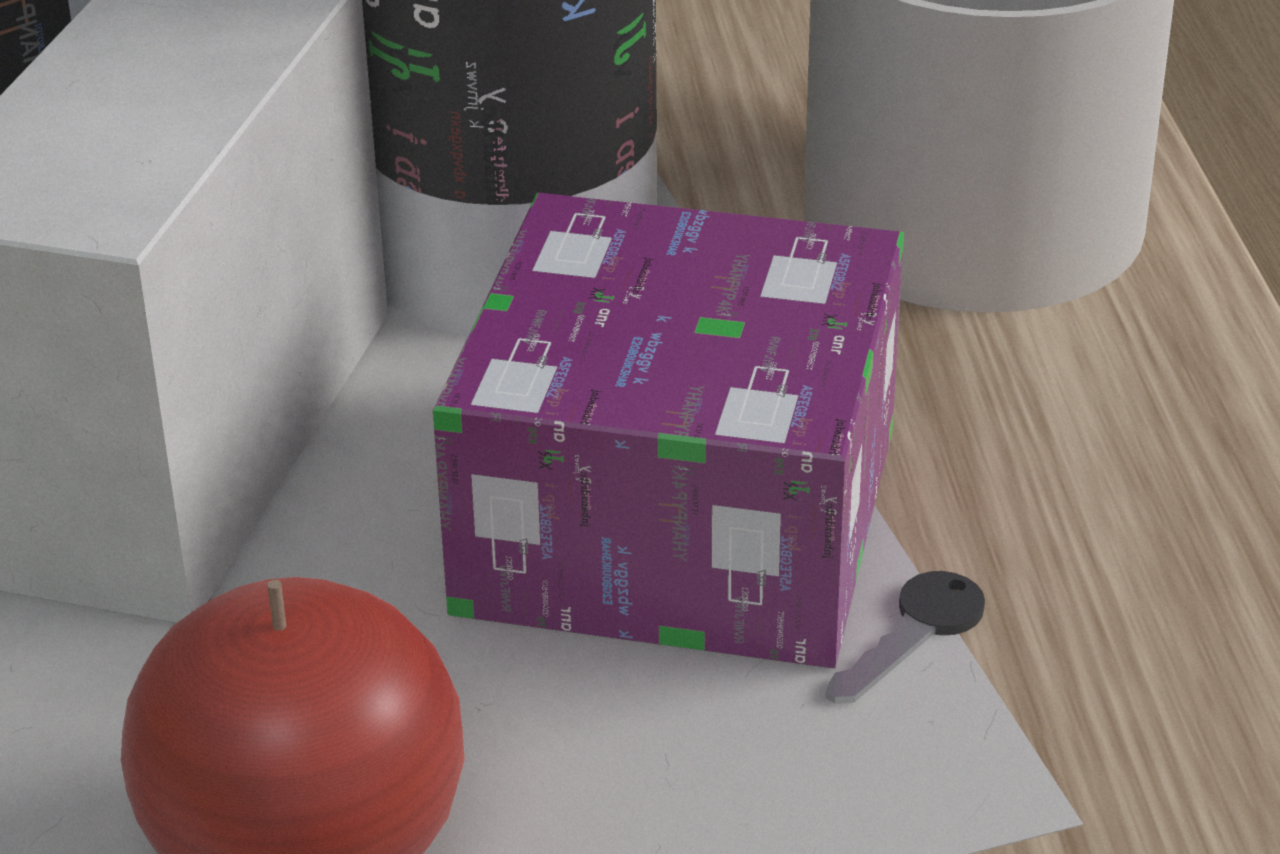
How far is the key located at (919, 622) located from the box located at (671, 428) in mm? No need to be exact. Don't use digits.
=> Seventy-seven millimetres.
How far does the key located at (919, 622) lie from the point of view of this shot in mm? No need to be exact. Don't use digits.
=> Five hundred sixty-nine millimetres.
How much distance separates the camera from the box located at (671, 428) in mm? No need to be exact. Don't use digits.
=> Five hundred thirty-five millimetres.
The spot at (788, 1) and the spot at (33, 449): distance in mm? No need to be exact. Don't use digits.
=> Three hundred thirty-seven millimetres.
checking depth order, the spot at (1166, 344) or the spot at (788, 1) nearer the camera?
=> The spot at (1166, 344).
